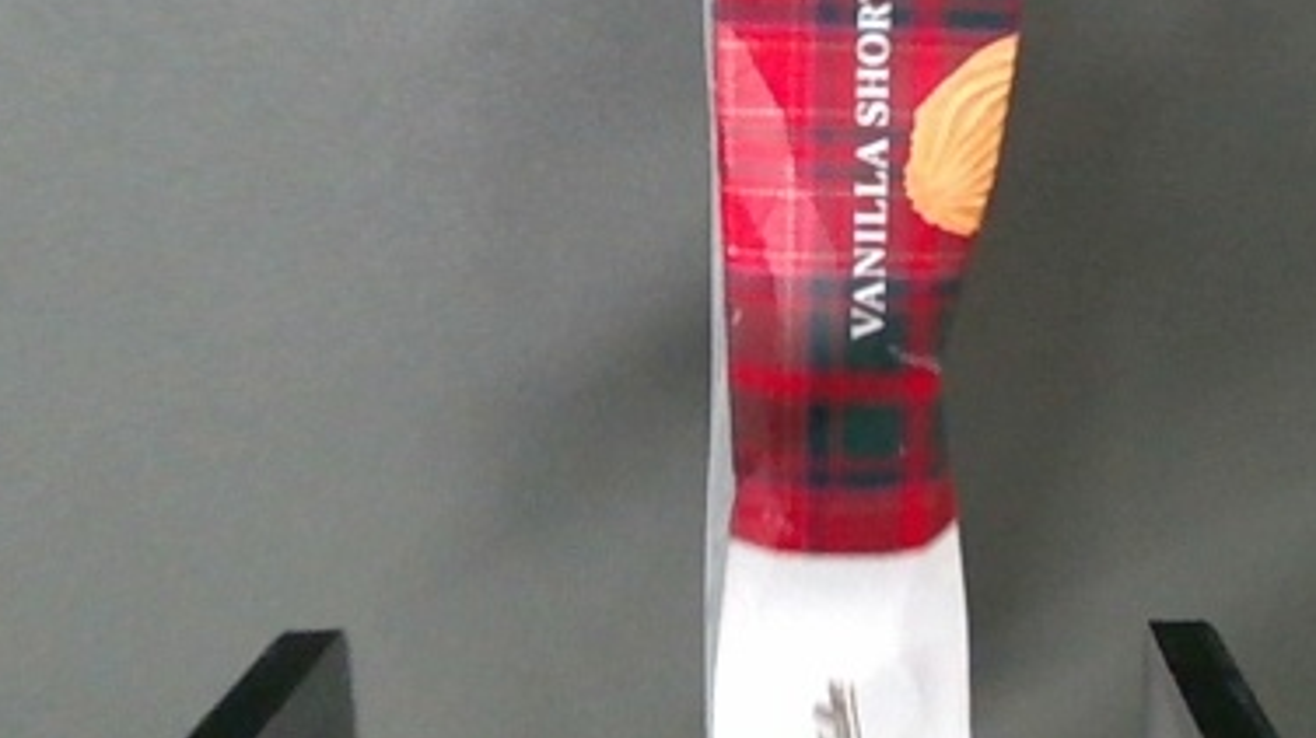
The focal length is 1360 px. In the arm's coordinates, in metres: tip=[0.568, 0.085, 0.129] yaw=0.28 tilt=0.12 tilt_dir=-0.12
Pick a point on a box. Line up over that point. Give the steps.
Box: at (866, 257)
Going straight down, the gripper lands at: (729, 524)
Offset right in the picture ≈ 0.019 m
Offset up in the picture ≈ 0.039 m
Picture right, in the arm's axes = (cos(yaw), sin(yaw)) = (cos(0.28), sin(0.28)) = (0.961, 0.276)
Picture up, in the arm's axes = (-sin(yaw), cos(yaw)) = (-0.276, 0.961)
Move = offset right × picture right + offset up × picture up = 0.019 × (0.961, 0.276) + 0.039 × (-0.276, 0.961) = (0.007, 0.043) m
Goal = tip + move = (0.568, 0.085) + (0.007, 0.043) = (0.575, 0.128) m
Distance to move = √(0.007² + 0.043²) = 0.044 m
Lined up before the move (within 0.02 m)? 0.044 ≥ 0.02, so no
